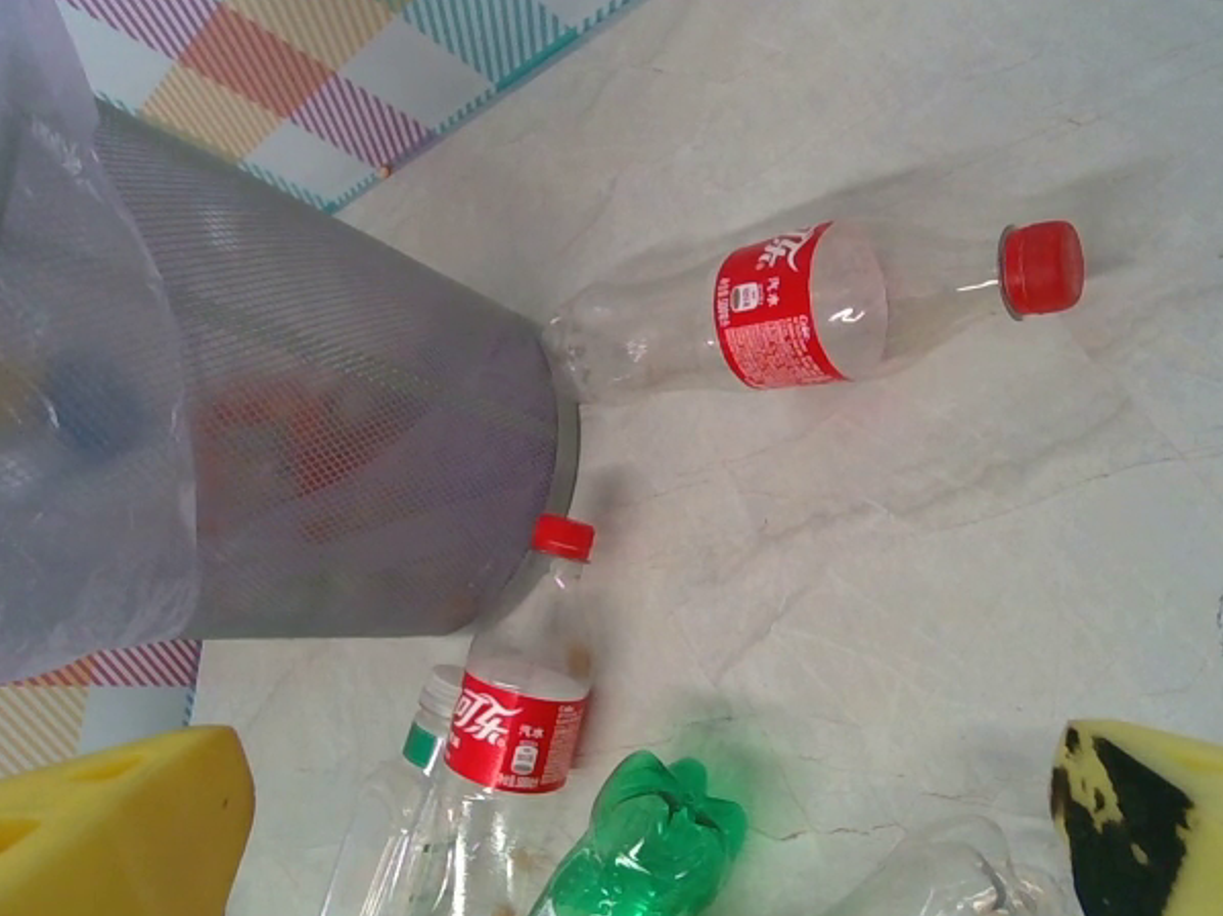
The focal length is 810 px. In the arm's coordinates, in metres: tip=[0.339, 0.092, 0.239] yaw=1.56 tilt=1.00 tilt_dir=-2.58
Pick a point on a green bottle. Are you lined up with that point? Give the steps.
Green bottle: pixel (657, 849)
Going straight down, the gripper lands at: (1105, 739)
Offset right in the image ≈ -0.152 m
Offset up in the image ≈ -0.038 m
Image right, in the arm's axes = (cos(yaw), sin(yaw)) = (cos(1.56), sin(1.56)) = (0.011, 1.000)
Image up, in the arm's axes = (-sin(yaw), cos(yaw)) = (-1.000, 0.011)
Move = offset right · image right + offset up · image up = -0.152 · (0.011, 1.000) + (-0.038) · (-1.000, 0.011) = (0.036, -0.152) m
Goal = tip + move = (0.339, 0.092) + (0.036, -0.152) = (0.375, -0.060) m
Length of the move = √(0.036² + (-0.152)²) = 0.156 m
Lined up (within 0.02 m)? 0.156 ≥ 0.02, so no
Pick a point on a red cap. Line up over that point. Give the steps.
Red cap: pixel (1039, 254)
Going straight down, the gripper lands at: (1105, 739)
Offset right in the image ≈ 0.018 m (measured parallel to the ground, though from here the point appears left of the landing spot)
Offset up in the image ≈ 0.149 m
Image right, in the arm's axes = (cos(yaw), sin(yaw)) = (cos(1.56), sin(1.56)) = (0.011, 1.000)
Image up, in the arm's axes = (-sin(yaw), cos(yaw)) = (-1.000, 0.011)
Move = offset right · image right + offset up · image up = 0.018 · (0.011, 1.000) + 0.149 · (-1.000, 0.011) = (-0.149, 0.020) m
Goal = tip + move = (0.339, 0.092) + (-0.149, 0.020) = (0.190, 0.112) m
Length of the move = √((-0.149)² + 0.020²) = 0.150 m
Lined up already (within 0.02 m)? 0.150 ≥ 0.02, so no
